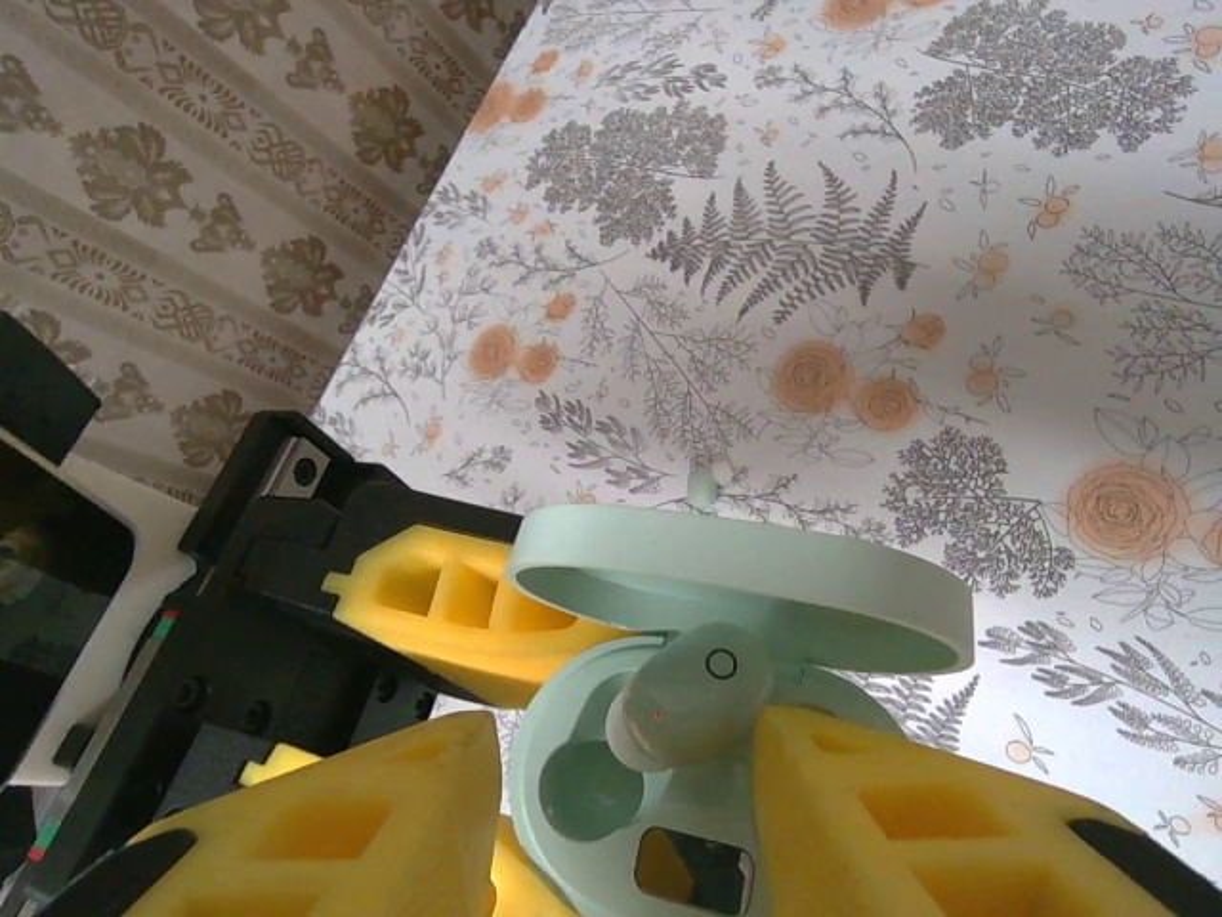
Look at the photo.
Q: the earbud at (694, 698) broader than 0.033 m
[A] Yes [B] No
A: [B] No
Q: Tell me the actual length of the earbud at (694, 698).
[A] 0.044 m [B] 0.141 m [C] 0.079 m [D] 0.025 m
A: [D] 0.025 m
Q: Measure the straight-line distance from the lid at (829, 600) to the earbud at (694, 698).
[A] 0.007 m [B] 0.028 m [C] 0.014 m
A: [B] 0.028 m
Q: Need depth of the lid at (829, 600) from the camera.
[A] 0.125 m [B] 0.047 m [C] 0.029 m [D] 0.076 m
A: [D] 0.076 m
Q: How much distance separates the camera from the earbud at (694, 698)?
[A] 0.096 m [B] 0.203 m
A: [A] 0.096 m
